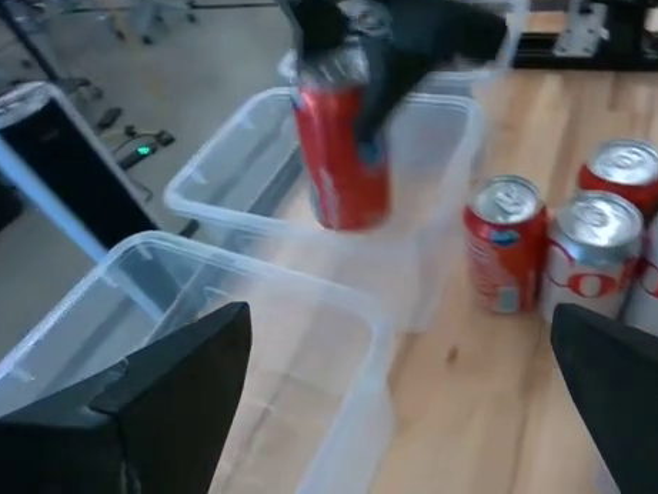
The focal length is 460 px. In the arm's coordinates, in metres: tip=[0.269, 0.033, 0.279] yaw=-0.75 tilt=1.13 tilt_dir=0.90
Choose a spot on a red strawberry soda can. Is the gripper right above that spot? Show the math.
Red strawberry soda can: pixel (340, 150)
Spot straight below the gripper: below the picture
Error right in the picture ≈ -0.039 m
Error up in the picture ≈ 0.190 m
Picture right, in the arm's axes = (cos(yaw), sin(yaw)) = (cos(-0.75), sin(-0.75)) = (0.732, -0.682)
Picture up, in the arm's axes = (-sin(yaw), cos(yaw)) = (0.682, 0.732)
Move = error right * picture right + error up * picture up = -0.039 * (0.732, -0.682) + 0.190 * (0.682, 0.732) = (0.101, 0.166) m
Target = tip + move = (0.269, 0.033) + (0.101, 0.166) = (0.370, 0.199) m
Distance to move = sqrt(0.101^2 + 0.166^2) = 0.194 m
Lined up (within 0.02 m)? 0.194 >= 0.02, so no
